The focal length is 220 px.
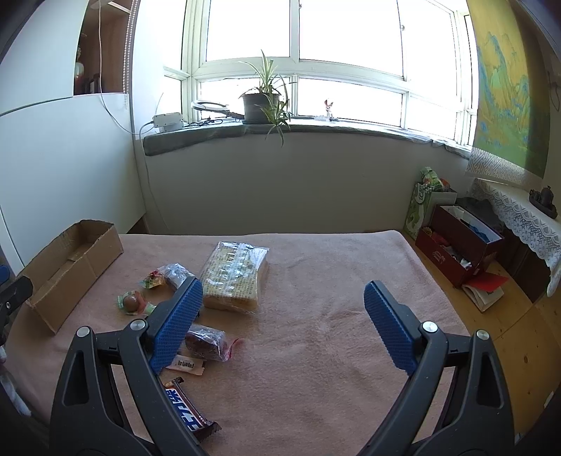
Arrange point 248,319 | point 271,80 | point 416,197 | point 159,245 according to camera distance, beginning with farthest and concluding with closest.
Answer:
point 416,197 → point 271,80 → point 159,245 → point 248,319

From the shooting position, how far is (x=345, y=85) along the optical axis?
1275mm

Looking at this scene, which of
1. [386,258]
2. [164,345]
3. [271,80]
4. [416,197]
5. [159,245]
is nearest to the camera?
[164,345]

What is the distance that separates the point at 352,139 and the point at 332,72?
2.890 ft

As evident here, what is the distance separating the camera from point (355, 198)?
83.2 cm

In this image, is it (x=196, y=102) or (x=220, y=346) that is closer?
(x=220, y=346)

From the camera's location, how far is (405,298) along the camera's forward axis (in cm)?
26.7

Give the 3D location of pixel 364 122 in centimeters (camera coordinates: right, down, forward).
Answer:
(58.6, -70.5, 134.5)

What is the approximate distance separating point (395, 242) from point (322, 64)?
1.381m

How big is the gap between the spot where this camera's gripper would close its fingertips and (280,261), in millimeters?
229

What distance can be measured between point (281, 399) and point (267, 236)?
303 mm

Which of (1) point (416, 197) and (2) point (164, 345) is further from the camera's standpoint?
(1) point (416, 197)

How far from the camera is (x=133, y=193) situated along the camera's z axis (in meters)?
0.713

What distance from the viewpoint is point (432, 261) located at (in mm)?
704

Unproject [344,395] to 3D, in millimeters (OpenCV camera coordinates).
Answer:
(64, 176, 158)

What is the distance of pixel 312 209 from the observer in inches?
33.01

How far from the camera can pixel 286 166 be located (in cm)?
75.6

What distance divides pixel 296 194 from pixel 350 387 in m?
0.695

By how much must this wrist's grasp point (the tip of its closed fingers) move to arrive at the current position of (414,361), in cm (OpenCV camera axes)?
(4.6, 1.3, -7.6)

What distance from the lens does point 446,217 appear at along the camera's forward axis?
0.675 metres

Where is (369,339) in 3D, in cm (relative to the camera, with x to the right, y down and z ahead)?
(10.6, 14.2, 21.7)

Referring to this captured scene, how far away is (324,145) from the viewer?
0.732 metres

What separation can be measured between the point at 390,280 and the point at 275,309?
0.609ft

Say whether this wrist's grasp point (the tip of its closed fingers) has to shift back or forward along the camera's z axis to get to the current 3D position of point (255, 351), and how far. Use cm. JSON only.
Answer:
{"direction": "forward", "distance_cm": 8.2}

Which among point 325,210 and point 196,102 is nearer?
point 325,210

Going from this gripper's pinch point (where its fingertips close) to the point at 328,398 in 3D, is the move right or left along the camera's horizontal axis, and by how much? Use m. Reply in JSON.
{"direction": "right", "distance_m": 0.045}

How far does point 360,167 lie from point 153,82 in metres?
0.993
